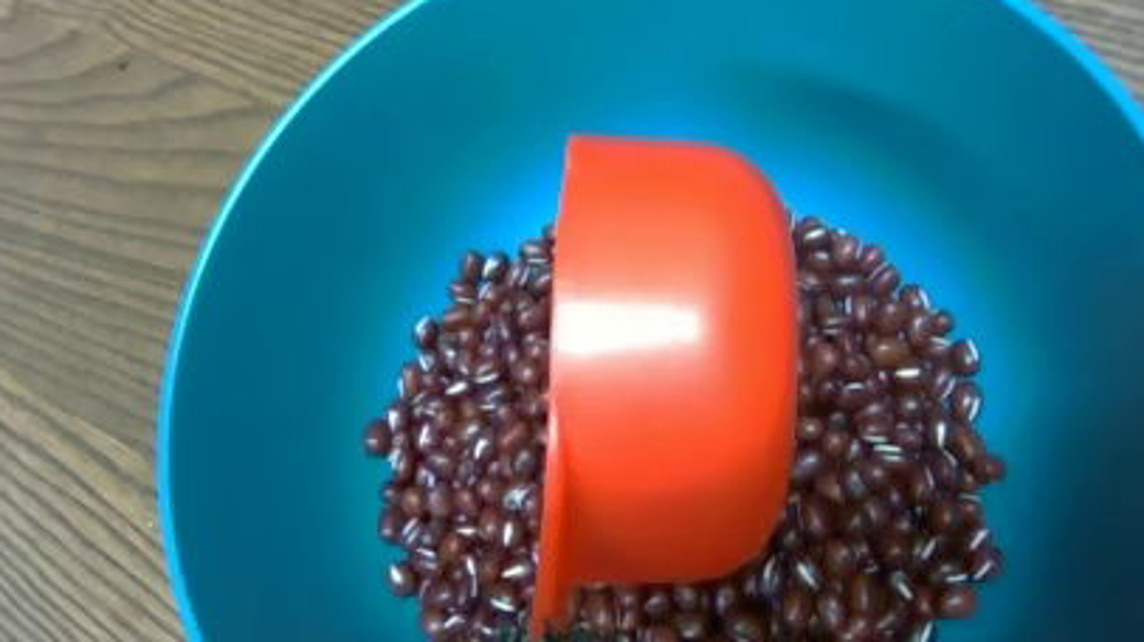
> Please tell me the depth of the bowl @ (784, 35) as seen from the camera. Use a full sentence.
From the lens, the bowl @ (784, 35) is about 174 millimeters away.
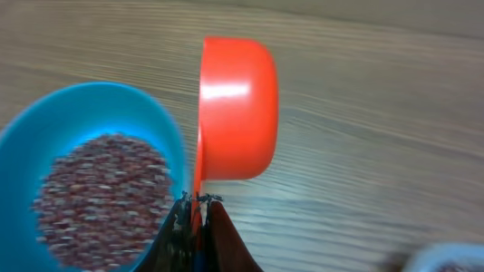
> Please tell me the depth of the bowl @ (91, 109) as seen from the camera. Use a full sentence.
From the lens, the bowl @ (91, 109) is about 281 millimeters away.
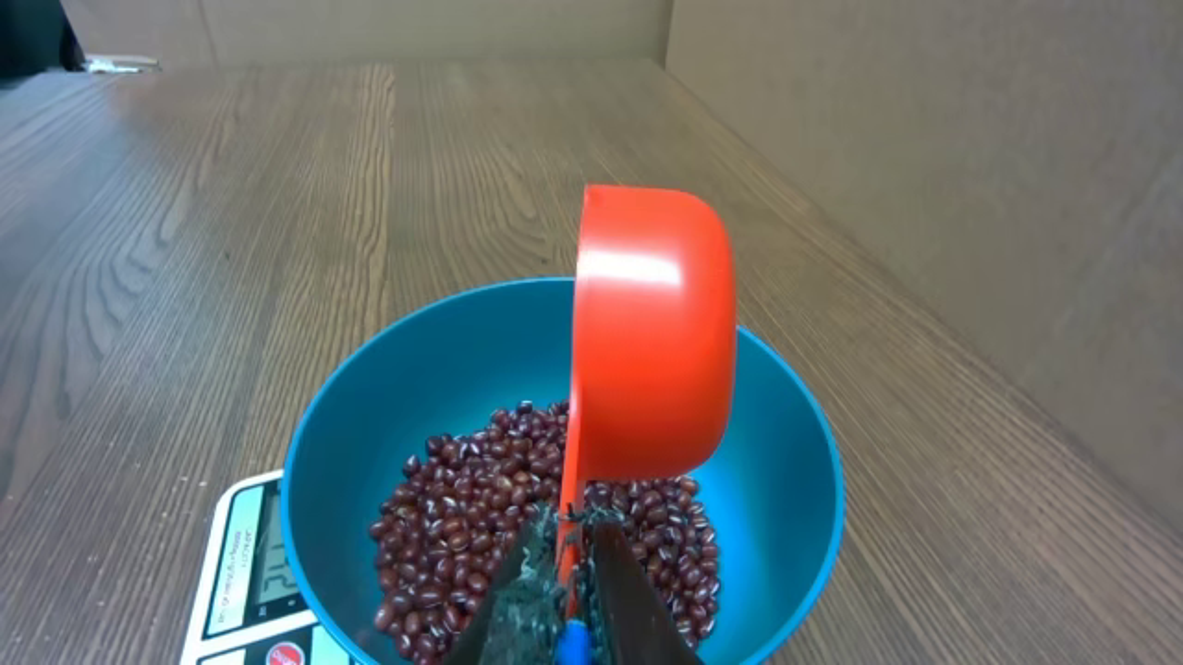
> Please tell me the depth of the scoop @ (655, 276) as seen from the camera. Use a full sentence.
From the lens, the scoop @ (655, 276) is about 103 millimeters away.
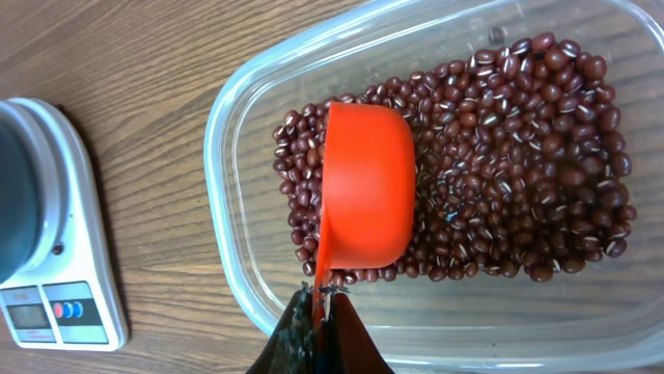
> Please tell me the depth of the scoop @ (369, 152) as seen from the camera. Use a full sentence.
From the lens, the scoop @ (369, 152) is about 104 millimeters away.
